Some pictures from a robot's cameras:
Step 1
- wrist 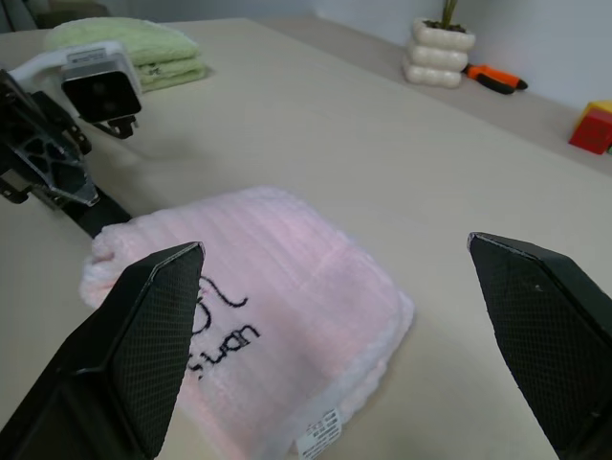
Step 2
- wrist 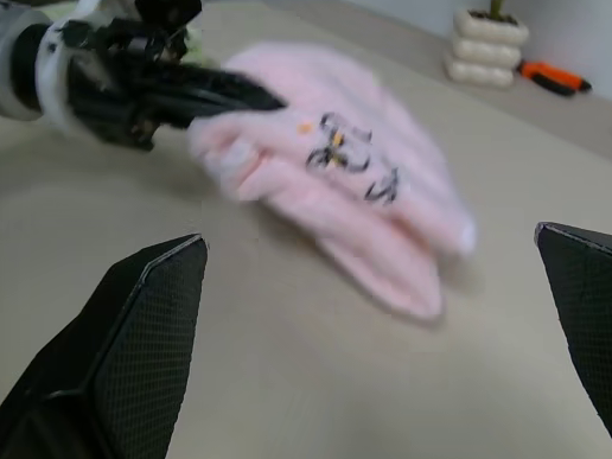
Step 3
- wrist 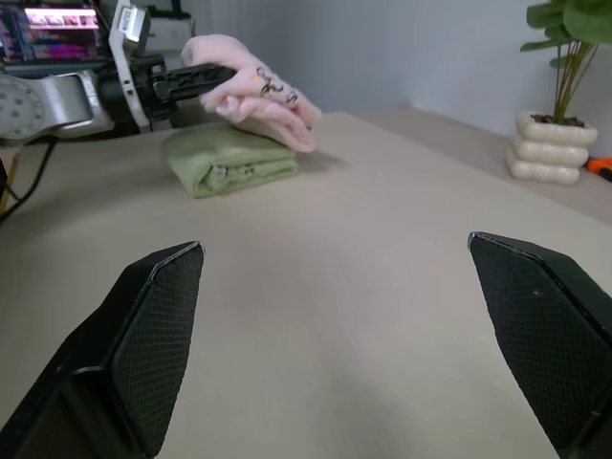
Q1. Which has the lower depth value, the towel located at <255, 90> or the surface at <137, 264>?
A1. the surface at <137, 264>

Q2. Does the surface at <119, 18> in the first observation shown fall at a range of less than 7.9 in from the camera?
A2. no

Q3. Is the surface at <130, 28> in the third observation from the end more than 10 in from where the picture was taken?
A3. yes

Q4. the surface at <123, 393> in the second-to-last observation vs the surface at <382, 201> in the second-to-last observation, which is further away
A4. the surface at <382, 201> in the second-to-last observation

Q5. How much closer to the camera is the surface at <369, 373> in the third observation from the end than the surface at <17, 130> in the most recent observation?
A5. 6 in

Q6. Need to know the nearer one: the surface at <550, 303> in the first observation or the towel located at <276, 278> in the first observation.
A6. the surface at <550, 303> in the first observation

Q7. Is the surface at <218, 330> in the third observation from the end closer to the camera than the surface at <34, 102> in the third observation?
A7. yes

